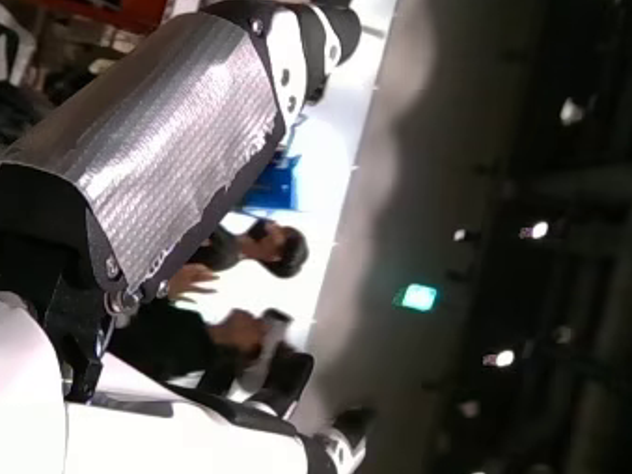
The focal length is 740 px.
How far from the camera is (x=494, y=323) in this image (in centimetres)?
600.3

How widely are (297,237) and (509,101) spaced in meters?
3.520

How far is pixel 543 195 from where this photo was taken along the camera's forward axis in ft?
19.441

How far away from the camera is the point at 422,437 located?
19.774ft

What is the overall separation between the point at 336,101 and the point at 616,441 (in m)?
2.940

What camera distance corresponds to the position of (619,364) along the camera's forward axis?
16.523ft

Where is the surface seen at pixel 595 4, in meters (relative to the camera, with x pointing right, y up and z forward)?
(2.119, 1.785, 5.779)

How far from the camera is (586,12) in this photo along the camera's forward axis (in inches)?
227.54

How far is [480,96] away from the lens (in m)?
5.758

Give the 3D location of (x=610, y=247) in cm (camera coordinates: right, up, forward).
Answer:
(206.8, -5.9, 552.2)

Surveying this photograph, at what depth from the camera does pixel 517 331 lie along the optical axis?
6.023 meters

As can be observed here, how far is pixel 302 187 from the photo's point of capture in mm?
5607

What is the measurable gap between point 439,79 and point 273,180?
1485 millimetres

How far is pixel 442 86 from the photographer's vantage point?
18.701 ft

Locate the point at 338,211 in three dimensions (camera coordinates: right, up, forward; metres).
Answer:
(0.155, 0.200, 5.675)

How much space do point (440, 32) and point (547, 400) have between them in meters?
2.805

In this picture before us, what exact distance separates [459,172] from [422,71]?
828mm

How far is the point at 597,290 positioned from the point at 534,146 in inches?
45.70
